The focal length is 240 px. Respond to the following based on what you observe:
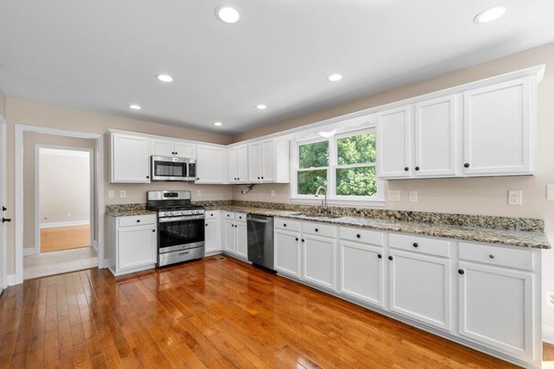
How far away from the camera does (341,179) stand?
3.64 meters

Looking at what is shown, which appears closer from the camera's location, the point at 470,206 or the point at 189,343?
the point at 189,343

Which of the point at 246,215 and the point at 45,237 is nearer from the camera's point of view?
the point at 246,215

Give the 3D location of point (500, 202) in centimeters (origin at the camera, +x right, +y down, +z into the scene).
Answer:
(209, 17, 225)

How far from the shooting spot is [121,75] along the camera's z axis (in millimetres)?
2668

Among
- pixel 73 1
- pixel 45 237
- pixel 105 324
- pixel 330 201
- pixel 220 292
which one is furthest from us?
pixel 45 237

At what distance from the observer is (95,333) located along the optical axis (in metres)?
2.19

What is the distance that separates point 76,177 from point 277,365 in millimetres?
9491

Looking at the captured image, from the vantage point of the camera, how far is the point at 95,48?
2.15 meters

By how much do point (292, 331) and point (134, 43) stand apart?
9.45ft

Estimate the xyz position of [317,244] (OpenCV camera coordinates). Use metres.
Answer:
(0.52, 0.75, 3.04)

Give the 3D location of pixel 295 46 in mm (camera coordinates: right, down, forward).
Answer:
(160, -1203, 2113)

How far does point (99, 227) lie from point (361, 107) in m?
4.49

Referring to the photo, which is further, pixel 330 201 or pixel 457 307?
pixel 330 201

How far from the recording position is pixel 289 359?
6.07 ft

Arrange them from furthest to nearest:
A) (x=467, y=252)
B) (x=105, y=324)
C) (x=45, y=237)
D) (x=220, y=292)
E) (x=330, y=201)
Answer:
(x=45, y=237), (x=330, y=201), (x=220, y=292), (x=105, y=324), (x=467, y=252)

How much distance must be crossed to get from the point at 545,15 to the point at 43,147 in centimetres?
732

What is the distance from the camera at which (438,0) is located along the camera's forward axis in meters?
1.59

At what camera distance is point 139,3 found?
1.62 metres

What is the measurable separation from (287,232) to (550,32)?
3.17 m

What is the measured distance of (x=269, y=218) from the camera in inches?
146

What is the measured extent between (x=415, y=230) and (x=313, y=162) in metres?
2.11

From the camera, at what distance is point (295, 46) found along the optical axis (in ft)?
6.98
